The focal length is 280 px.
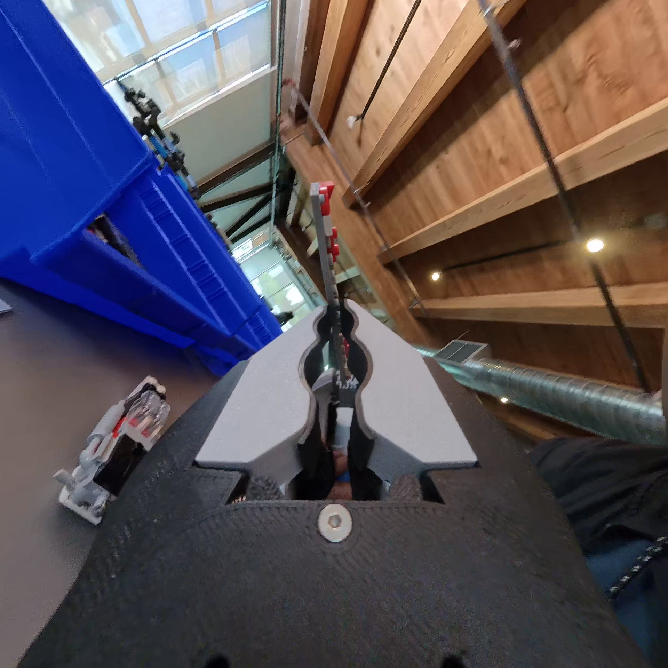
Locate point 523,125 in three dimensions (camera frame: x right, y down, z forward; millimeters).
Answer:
(1574, -1733, 2325)

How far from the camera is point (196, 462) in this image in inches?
2.53

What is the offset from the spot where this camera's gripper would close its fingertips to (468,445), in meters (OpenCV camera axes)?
(0.032, 0.043, -0.085)

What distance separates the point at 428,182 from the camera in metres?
3.566

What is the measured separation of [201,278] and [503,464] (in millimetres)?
359

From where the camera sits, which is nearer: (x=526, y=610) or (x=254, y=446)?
(x=526, y=610)

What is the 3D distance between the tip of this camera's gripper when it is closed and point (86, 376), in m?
0.147

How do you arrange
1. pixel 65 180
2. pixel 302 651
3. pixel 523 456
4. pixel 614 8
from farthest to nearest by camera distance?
1. pixel 614 8
2. pixel 65 180
3. pixel 523 456
4. pixel 302 651

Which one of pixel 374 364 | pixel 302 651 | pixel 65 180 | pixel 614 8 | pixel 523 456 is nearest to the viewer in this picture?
pixel 302 651

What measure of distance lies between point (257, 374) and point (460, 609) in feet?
0.228

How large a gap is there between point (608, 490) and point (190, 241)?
53.7 cm

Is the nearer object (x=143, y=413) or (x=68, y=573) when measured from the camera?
(x=68, y=573)

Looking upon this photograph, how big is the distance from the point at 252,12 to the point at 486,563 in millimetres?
4550

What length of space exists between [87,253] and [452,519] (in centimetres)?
19.4

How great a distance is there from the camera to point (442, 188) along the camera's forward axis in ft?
11.304

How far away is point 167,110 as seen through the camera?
3.376 metres

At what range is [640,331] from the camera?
2513 mm

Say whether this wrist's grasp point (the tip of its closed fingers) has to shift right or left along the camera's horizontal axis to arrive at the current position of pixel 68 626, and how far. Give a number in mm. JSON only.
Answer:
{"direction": "left", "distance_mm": 40}

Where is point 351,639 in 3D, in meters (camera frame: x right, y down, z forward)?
(0.002, 0.042, 0.038)

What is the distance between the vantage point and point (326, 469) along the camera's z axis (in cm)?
19.5

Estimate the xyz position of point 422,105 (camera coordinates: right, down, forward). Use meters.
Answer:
(0.834, -2.151, 2.639)

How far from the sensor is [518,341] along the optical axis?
3960mm

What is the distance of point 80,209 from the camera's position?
0.140 metres

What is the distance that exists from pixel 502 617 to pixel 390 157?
13.999 ft

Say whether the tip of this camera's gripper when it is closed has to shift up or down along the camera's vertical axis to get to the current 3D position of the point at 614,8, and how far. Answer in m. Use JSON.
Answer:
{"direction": "up", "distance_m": 1.841}

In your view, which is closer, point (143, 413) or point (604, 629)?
point (604, 629)

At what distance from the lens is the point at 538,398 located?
272.2 cm
